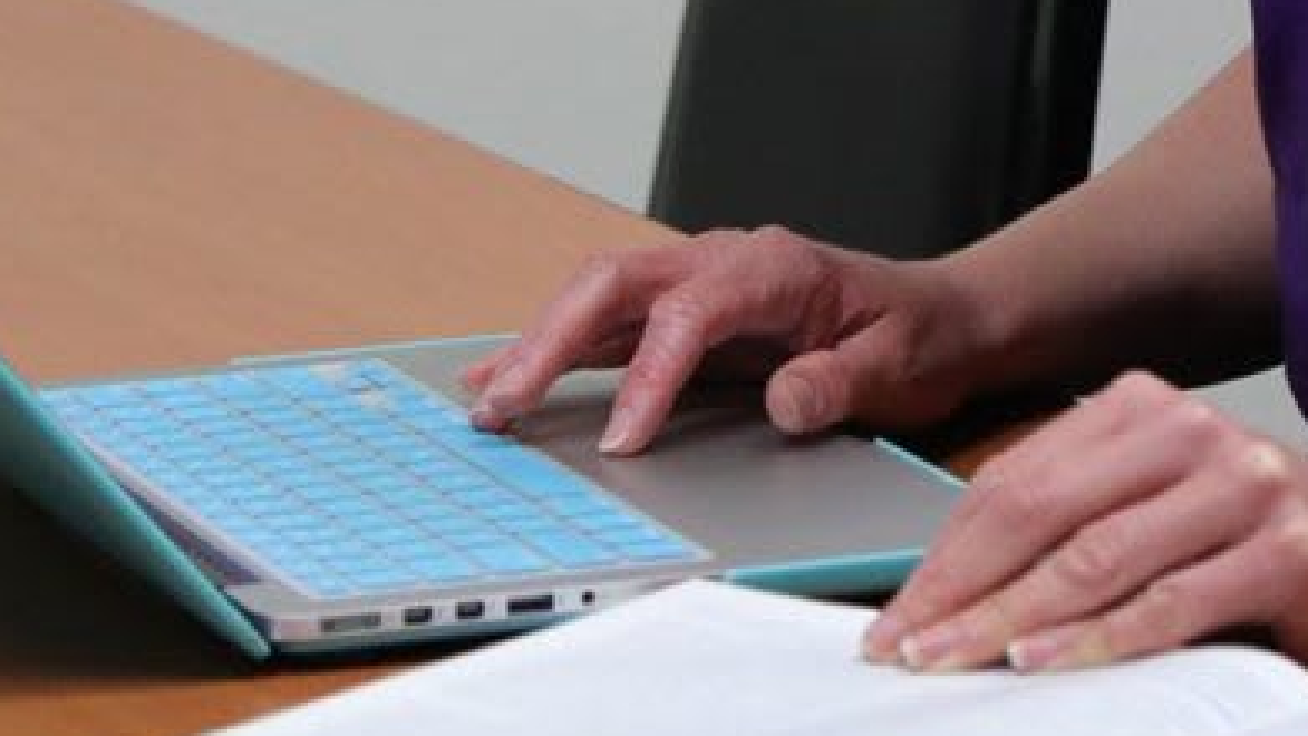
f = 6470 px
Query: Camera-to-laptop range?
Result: 1.53 m.
